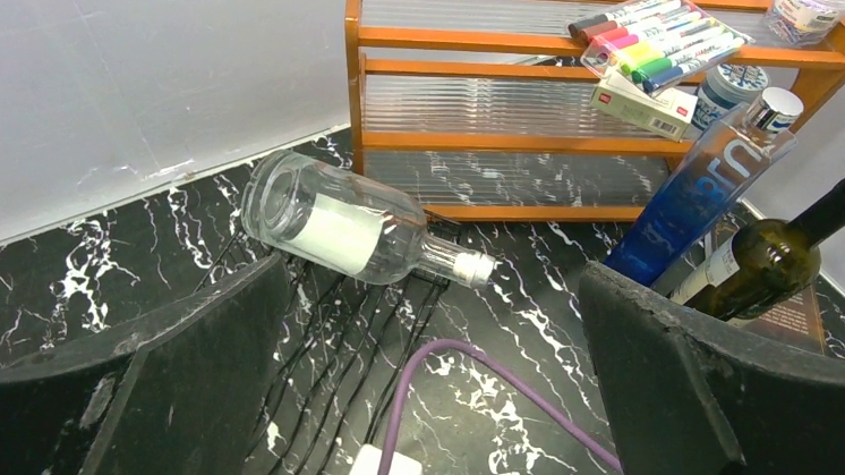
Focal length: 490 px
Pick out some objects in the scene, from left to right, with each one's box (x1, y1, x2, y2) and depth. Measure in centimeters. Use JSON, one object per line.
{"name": "black wire rack", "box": [196, 213, 461, 475], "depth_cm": 56.2}
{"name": "clear glass bottle", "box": [242, 151, 495, 288], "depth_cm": 44.9}
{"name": "small white box", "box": [590, 73, 698, 141], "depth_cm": 55.5}
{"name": "blue glass bottle", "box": [604, 87, 803, 287], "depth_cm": 42.0}

